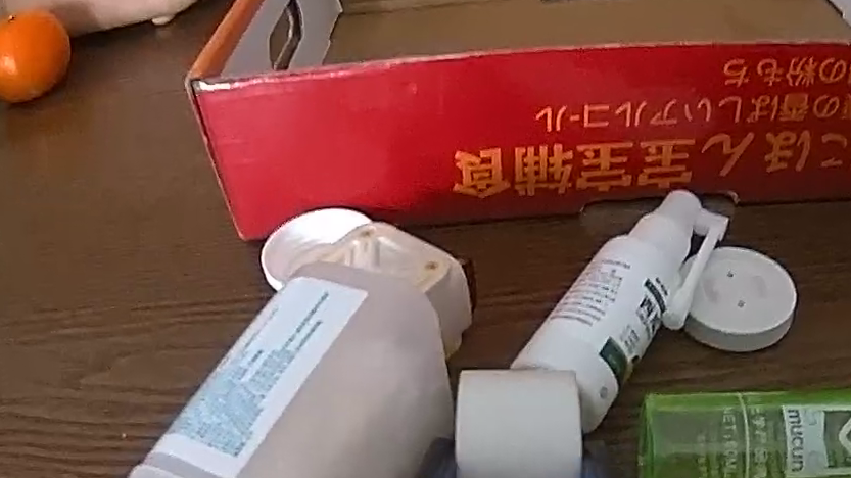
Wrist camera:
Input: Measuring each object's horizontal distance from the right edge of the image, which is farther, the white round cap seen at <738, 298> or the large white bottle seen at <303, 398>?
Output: The large white bottle
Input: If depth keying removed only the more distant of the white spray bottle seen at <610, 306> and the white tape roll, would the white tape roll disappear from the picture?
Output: No
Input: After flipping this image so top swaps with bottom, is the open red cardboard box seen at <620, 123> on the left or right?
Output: Right
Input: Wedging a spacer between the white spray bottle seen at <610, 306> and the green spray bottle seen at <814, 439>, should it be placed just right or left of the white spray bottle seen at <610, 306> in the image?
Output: Right
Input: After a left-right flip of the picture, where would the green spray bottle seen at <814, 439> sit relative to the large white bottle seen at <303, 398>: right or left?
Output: Left
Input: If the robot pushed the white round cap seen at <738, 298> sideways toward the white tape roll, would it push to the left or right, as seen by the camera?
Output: Left
